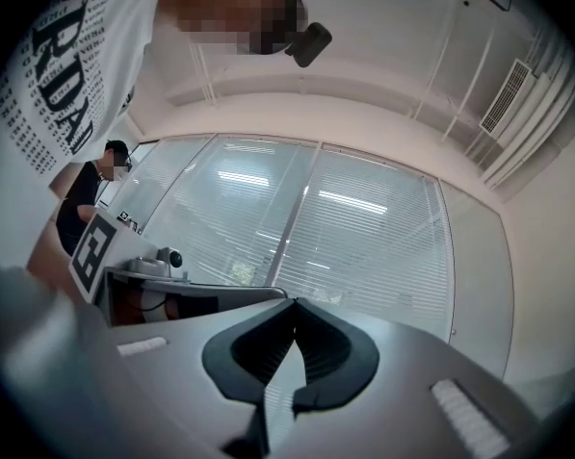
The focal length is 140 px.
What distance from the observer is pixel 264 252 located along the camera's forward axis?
738mm

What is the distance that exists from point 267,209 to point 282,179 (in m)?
0.248

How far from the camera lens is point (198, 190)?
3.102 ft

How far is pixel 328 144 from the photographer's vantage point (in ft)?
3.567

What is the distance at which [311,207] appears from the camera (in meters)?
0.841

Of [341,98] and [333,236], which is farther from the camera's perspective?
[341,98]

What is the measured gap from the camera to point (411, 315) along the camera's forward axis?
1.756 ft

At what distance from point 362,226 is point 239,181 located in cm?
84.4

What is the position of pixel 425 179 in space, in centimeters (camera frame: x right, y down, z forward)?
(118.7, -43.4, 92.1)

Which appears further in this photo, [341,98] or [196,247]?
[341,98]

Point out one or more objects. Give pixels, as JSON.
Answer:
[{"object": "seated person", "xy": [90, 191]}]

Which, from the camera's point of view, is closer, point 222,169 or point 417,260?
point 417,260

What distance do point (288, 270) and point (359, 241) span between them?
0.415m

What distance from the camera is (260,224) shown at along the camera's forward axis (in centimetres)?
80.7

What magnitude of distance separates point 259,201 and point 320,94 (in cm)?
140.2

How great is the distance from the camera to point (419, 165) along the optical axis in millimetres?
986

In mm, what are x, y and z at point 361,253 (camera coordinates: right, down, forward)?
(388, 128, 706)

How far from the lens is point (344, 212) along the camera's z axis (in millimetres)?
821
